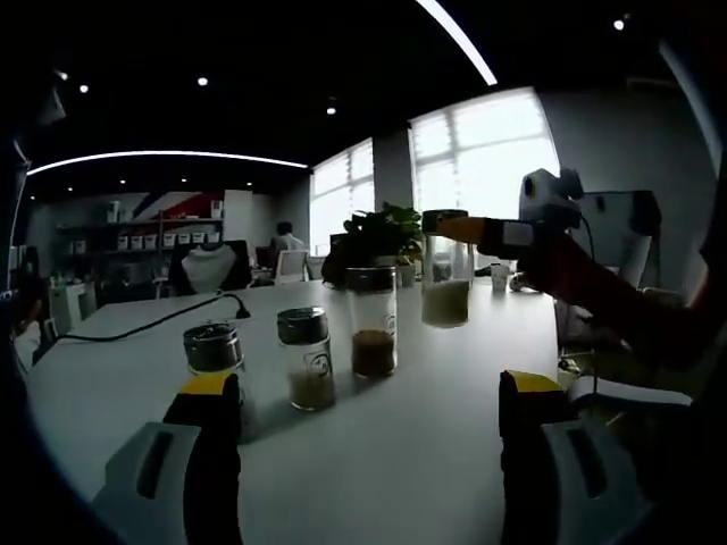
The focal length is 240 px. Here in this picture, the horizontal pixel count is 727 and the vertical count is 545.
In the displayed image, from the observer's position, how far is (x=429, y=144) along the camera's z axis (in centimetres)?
256.1

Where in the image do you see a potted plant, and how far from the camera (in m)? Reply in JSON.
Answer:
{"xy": [384, 235], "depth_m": 0.992}

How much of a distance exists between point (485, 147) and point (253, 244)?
4.656 meters

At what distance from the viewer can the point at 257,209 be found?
4824 millimetres

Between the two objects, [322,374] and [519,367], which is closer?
[322,374]

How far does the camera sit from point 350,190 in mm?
3583

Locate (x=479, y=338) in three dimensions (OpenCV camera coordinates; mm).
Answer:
(171, 106, 337)

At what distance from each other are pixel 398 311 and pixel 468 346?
260 millimetres

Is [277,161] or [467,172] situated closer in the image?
[467,172]

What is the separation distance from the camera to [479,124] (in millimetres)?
2080

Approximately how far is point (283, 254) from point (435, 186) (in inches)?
74.47

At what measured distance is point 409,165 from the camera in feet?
8.917

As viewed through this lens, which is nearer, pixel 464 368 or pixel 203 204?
pixel 464 368

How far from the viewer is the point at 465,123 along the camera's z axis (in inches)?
86.52

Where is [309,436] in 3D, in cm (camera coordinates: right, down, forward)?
(-4.7, 12.7, 14.7)

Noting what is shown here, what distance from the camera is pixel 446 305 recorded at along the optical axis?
0.757 ft

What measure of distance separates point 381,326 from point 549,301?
55.1cm

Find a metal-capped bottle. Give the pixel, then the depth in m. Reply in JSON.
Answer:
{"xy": [214, 348], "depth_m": 0.124}

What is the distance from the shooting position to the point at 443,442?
135 mm
